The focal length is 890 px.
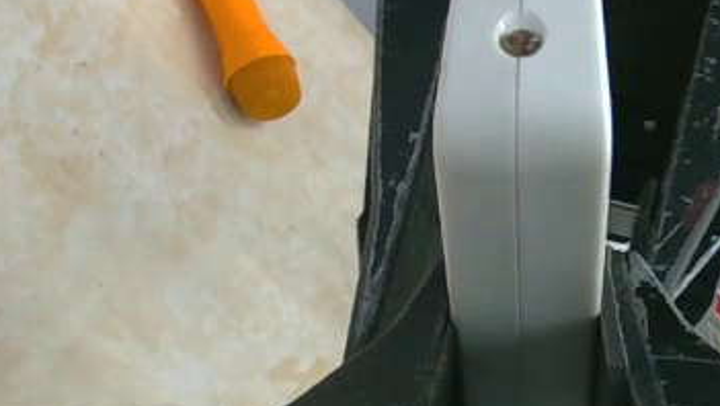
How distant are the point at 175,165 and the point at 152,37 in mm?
97

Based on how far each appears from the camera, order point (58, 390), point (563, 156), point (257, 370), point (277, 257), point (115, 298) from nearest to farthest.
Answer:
point (563, 156)
point (58, 390)
point (115, 298)
point (257, 370)
point (277, 257)

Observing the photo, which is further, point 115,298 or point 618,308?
point 115,298

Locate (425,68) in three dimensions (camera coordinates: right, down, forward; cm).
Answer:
(1.5, -3.0, 19.8)

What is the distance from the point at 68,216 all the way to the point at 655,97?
366mm

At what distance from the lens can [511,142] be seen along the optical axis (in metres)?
0.10

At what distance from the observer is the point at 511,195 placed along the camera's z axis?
0.10 meters

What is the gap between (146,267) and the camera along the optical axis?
0.52 m

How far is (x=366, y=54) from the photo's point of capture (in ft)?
2.67

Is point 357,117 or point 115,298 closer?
point 115,298

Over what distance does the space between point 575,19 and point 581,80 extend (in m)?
0.01

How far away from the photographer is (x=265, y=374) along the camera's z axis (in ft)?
1.77

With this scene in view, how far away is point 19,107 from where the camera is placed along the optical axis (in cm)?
50.8

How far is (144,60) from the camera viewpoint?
1.961 ft

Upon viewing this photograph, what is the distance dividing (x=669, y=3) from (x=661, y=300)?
10.4cm

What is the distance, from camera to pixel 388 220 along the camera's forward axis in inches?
7.58

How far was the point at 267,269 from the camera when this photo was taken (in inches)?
22.99

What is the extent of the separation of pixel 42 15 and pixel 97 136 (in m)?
0.08

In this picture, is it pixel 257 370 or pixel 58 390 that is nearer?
pixel 58 390

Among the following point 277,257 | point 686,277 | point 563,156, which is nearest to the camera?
point 563,156

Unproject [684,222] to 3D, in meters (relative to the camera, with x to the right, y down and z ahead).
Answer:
(0.072, 0.005, 0.189)

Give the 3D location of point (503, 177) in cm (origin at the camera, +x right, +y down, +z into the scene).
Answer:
(1.6, -0.3, 9.6)

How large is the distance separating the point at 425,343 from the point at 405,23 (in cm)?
11.1
